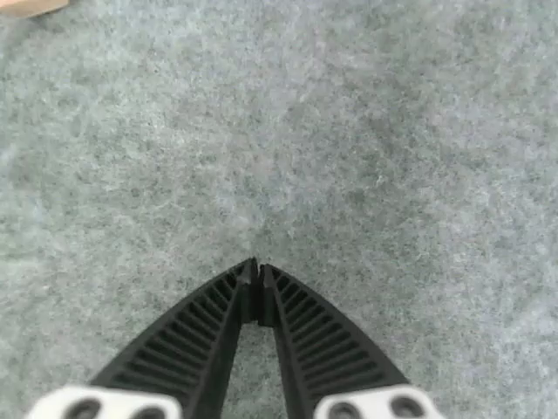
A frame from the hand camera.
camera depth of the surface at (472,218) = 138 mm
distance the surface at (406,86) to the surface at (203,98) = 72 mm
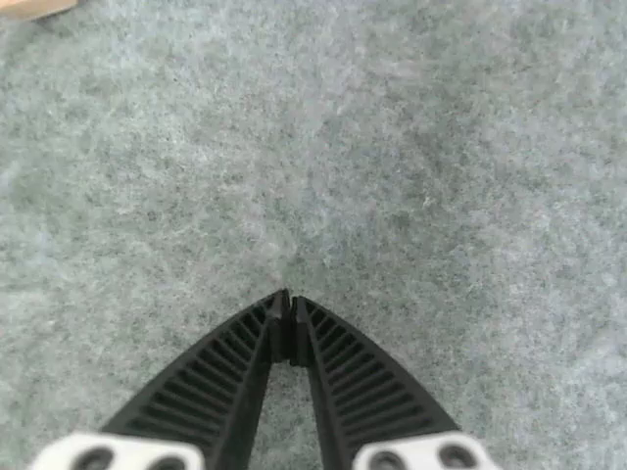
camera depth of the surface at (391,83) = 142 mm
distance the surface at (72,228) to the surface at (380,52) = 109 mm
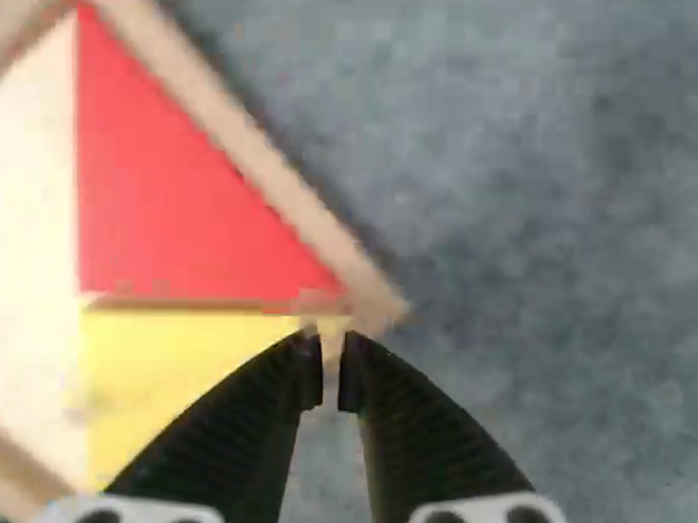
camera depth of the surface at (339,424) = 163 mm
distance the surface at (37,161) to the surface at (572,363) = 165 mm
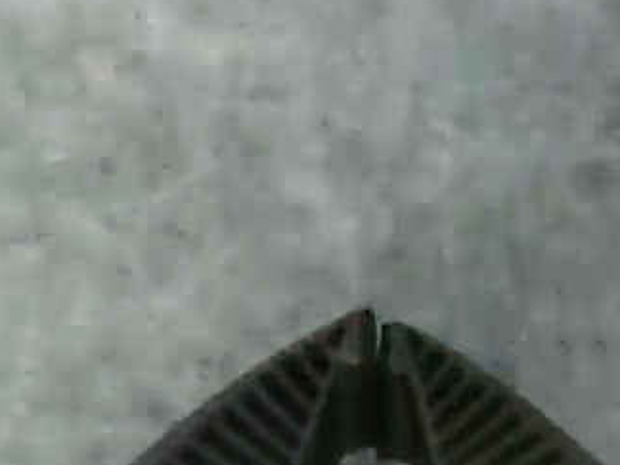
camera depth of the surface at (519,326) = 132 mm
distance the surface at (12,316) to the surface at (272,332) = 38 mm
